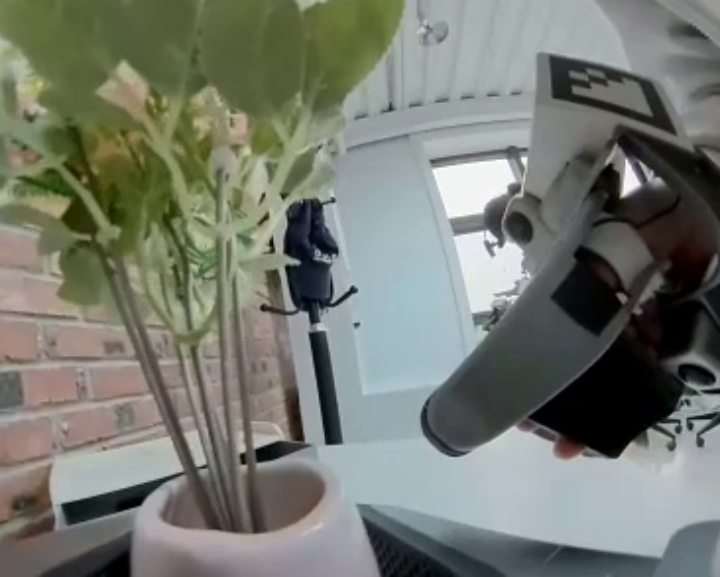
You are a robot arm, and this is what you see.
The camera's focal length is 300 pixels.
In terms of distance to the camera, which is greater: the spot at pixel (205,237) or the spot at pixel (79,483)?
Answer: The spot at pixel (79,483)
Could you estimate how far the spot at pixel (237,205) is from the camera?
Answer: About 8.0 centimetres
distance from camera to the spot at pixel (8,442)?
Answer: About 13.8 centimetres
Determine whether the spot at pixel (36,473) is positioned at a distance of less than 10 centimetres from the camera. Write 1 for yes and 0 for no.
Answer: 0
